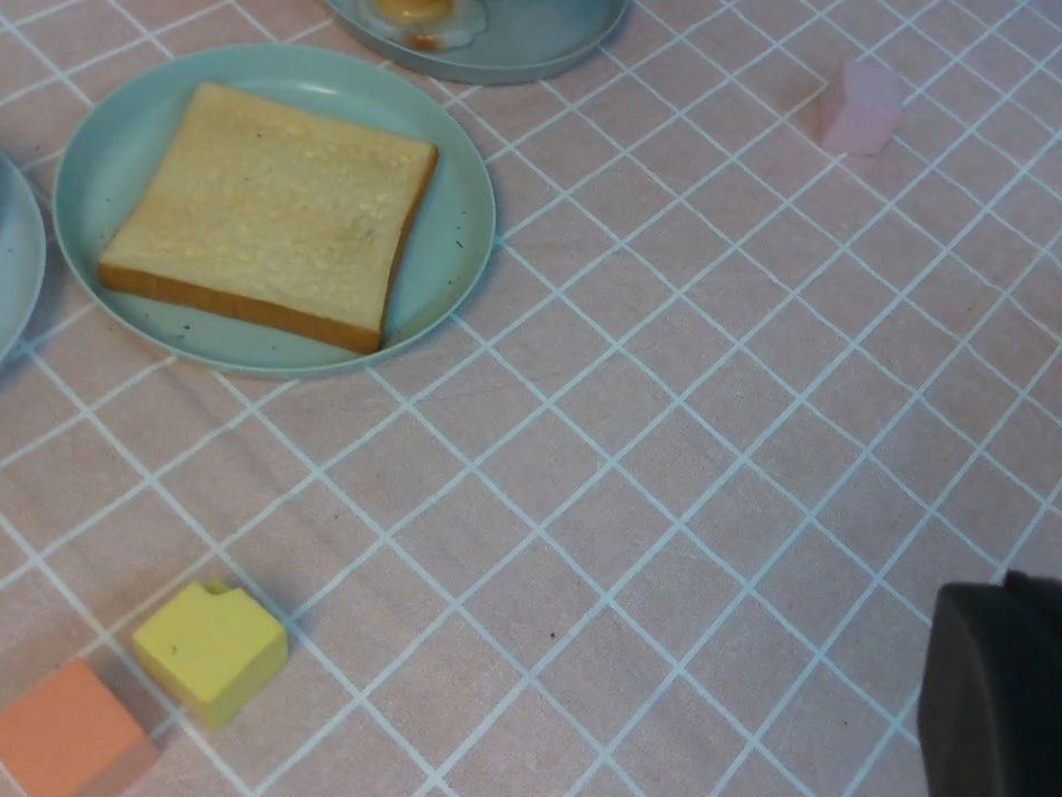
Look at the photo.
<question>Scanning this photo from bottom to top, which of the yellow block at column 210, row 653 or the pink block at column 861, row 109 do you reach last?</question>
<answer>The pink block.</answer>
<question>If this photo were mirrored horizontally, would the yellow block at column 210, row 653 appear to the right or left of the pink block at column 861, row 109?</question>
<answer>Right.</answer>
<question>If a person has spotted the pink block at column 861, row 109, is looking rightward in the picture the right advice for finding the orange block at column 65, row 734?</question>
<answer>No.</answer>
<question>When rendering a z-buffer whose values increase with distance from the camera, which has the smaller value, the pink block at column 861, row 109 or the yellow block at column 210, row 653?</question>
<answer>The yellow block.</answer>
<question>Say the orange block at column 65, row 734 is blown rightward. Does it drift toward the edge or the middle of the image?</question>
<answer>The middle.</answer>
